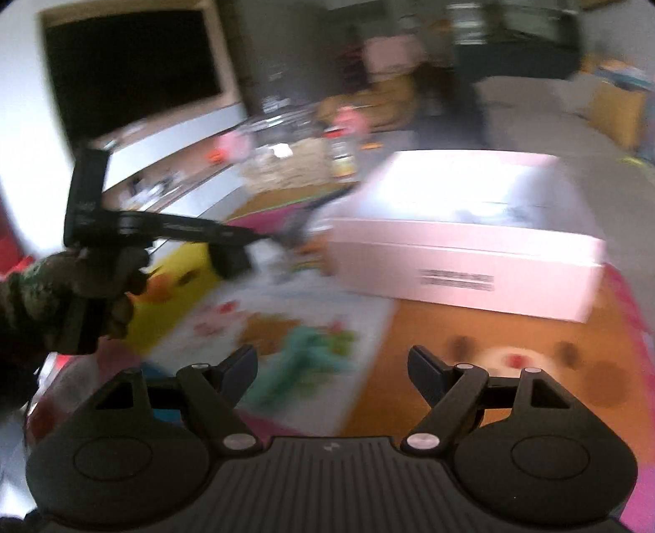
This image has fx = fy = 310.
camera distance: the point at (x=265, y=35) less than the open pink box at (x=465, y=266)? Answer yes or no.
No.

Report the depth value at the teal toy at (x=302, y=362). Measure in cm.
21.1

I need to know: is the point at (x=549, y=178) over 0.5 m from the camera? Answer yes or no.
No.

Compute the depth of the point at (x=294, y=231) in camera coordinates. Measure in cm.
32.0

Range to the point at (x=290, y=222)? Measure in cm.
32.9

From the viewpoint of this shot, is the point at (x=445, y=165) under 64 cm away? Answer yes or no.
Yes.

